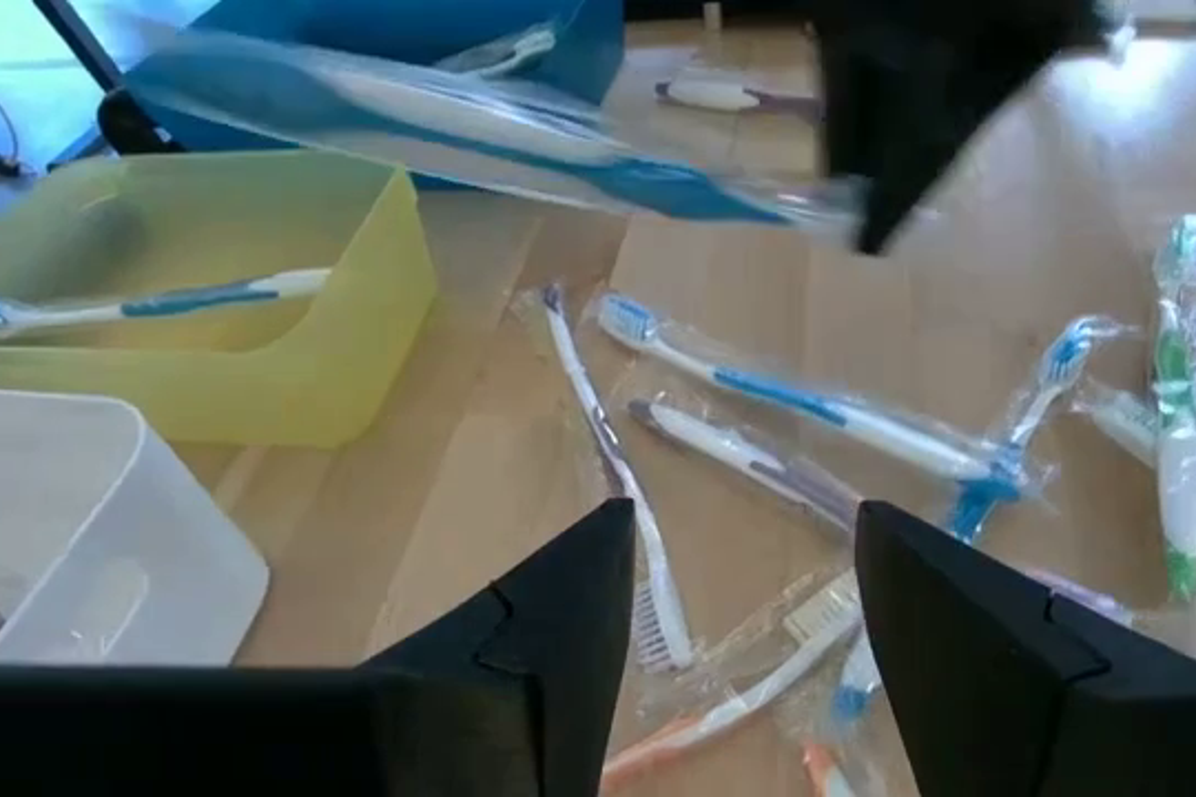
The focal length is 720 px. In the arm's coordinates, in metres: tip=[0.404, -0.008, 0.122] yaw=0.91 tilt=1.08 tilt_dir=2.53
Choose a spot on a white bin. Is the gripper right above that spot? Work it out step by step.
White bin: pixel (111, 567)
Going straight down, the gripper lands at: (756, 766)
Offset right in the image ≈ -0.171 m
Offset up in the image ≈ 0.037 m
Image right, in the arm's axes = (cos(yaw), sin(yaw)) = (cos(0.91), sin(0.91)) = (0.614, 0.790)
Image up, in the arm's axes = (-sin(yaw), cos(yaw)) = (-0.790, 0.614)
Move = offset right · image right + offset up · image up = -0.171 · (0.614, 0.790) + 0.037 · (-0.790, 0.614) = (-0.134, -0.112) m
Goal = tip + move = (0.404, -0.008) + (-0.134, -0.112) = (0.270, -0.120) m
Distance to move = √((-0.134)² + (-0.112)²) = 0.175 m
Lined up (within 0.02 m)? 0.175 ≥ 0.02, so no
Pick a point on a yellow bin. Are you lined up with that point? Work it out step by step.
Yellow bin: pixel (269, 375)
Going straight down, the gripper lands at: (756, 766)
Offset right in the image ≈ -0.166 m
Offset up in the image ≈ 0.122 m
Image right, in the arm's axes = (cos(yaw), sin(yaw)) = (cos(0.91), sin(0.91)) = (0.614, 0.790)
Image up, in the arm's axes = (-sin(yaw), cos(yaw)) = (-0.790, 0.614)
Move = offset right · image right + offset up · image up = -0.166 · (0.614, 0.790) + 0.122 · (-0.790, 0.614) = (-0.198, -0.056) m
Goal = tip + move = (0.404, -0.008) + (-0.198, -0.056) = (0.206, -0.064) m
Distance to move = √((-0.198)² + (-0.056)²) = 0.206 m
Lined up (within 0.02 m)? 0.206 ≥ 0.02, so no
